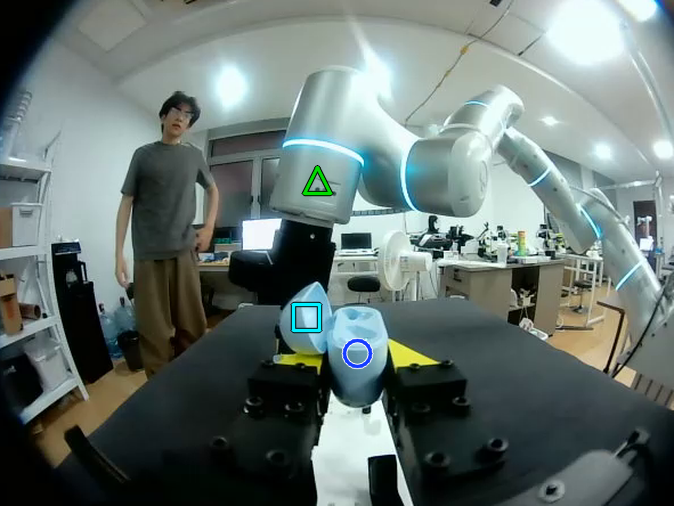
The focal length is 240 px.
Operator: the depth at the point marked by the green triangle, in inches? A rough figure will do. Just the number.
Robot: 9
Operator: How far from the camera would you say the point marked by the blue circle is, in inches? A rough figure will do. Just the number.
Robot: 4
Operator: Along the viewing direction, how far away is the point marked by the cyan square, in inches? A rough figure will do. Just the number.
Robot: 4
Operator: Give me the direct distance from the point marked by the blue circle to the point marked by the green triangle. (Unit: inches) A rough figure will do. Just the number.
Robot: 7
